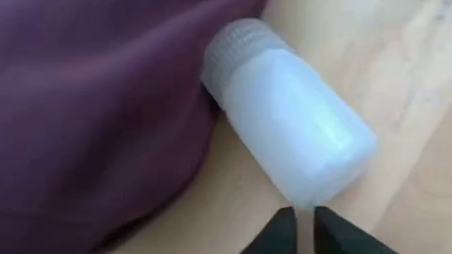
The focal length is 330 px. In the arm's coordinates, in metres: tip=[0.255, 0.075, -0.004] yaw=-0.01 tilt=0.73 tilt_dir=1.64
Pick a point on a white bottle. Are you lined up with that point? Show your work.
White bottle: pixel (286, 126)
Spot straight below the gripper: (304, 221)
Offset right in the image ≈ -0.005 m
Offset up in the image ≈ 0.026 m
Image right, in the arm's axes = (cos(yaw), sin(yaw)) = (cos(-0.01), sin(-0.01)) = (1.000, -0.010)
Image up, in the arm's axes = (-sin(yaw), cos(yaw)) = (0.010, 1.000)
Move = offset right * image right + offset up * image up = -0.005 * (1.000, -0.010) + 0.026 * (0.010, 1.000) = (-0.005, 0.026) m
Goal = tip + move = (0.255, 0.075) + (-0.005, 0.026) = (0.250, 0.101) m
Length of the move = sqrt((-0.005)^2 + 0.026^2) = 0.026 m
Lined up (within 0.02 m)? 0.026 >= 0.02, so no
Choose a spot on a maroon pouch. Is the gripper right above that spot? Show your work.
Maroon pouch: pixel (69, 107)
Spot straight below the gripper: (304, 221)
Offset right in the image ≈ -0.052 m
Offset up in the image ≈ 0.015 m
Image right, in the arm's axes = (cos(yaw), sin(yaw)) = (cos(-0.01), sin(-0.01)) = (1.000, -0.010)
Image up, in the arm's axes = (-sin(yaw), cos(yaw)) = (0.010, 1.000)
Move = offset right * image right + offset up * image up = -0.052 * (1.000, -0.010) + 0.015 * (0.010, 1.000) = (-0.052, 0.016) m
Goal = tip + move = (0.255, 0.075) + (-0.052, 0.016) = (0.203, 0.091) m
Length of the move = sqrt((-0.052)^2 + 0.016^2) = 0.054 m
Lined up (within 0.02 m)? 0.054 >= 0.02, so no
